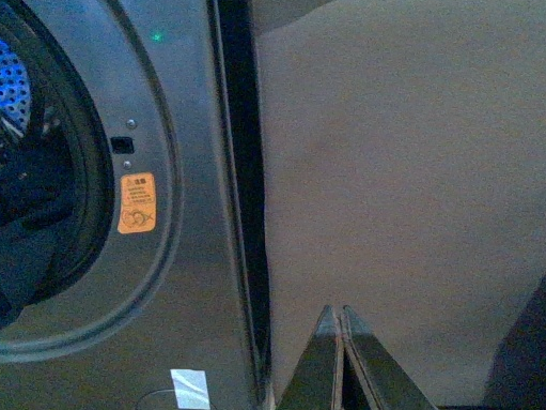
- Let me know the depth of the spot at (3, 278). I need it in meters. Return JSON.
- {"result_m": 0.424}
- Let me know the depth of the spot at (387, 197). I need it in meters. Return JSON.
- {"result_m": 0.410}
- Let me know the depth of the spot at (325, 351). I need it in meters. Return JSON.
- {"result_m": 0.080}
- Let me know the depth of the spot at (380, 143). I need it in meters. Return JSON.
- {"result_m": 0.383}
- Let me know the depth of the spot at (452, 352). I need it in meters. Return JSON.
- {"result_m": 0.514}
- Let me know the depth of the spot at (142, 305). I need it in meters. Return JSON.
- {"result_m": 0.472}
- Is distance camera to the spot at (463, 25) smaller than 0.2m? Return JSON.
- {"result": false}
